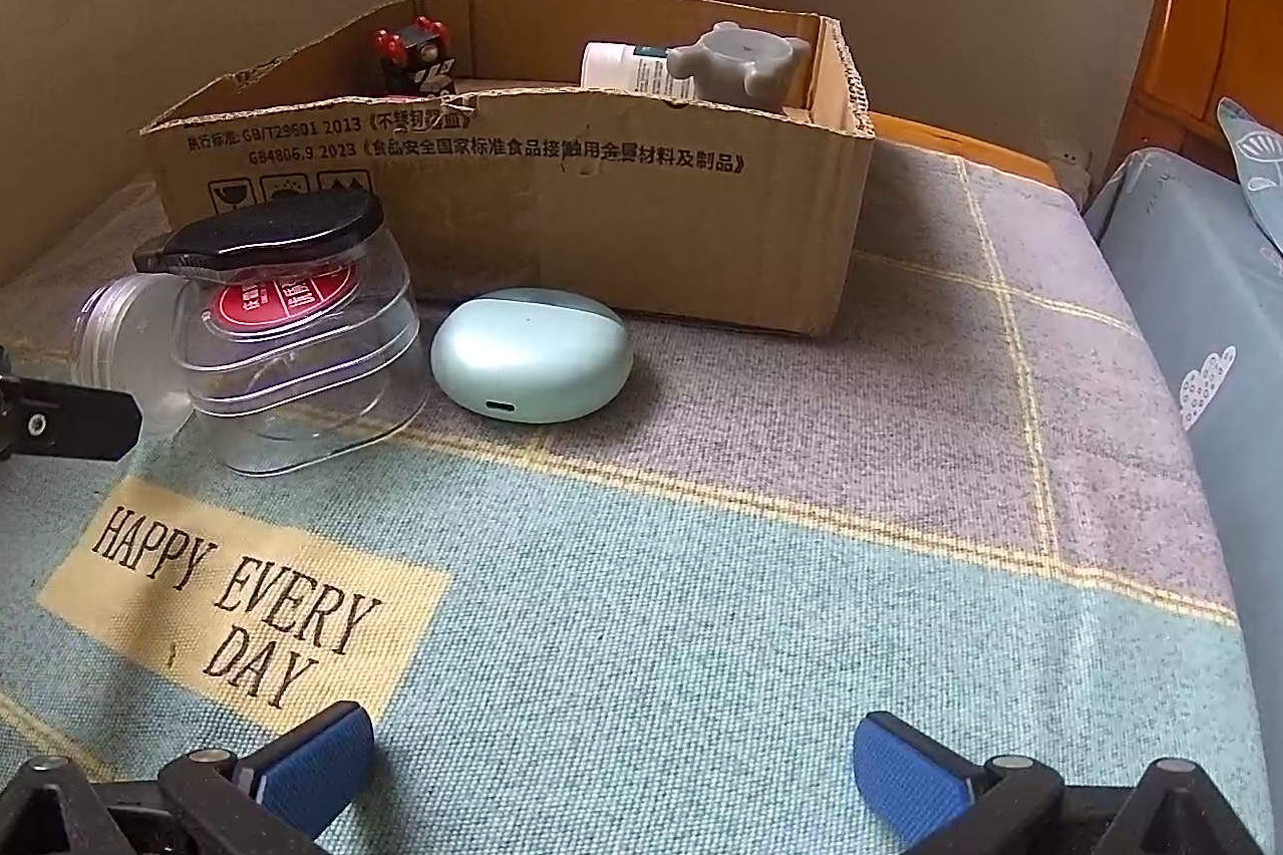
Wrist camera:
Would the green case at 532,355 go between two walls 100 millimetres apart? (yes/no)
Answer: yes
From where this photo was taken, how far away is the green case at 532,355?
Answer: approx. 203 millimetres
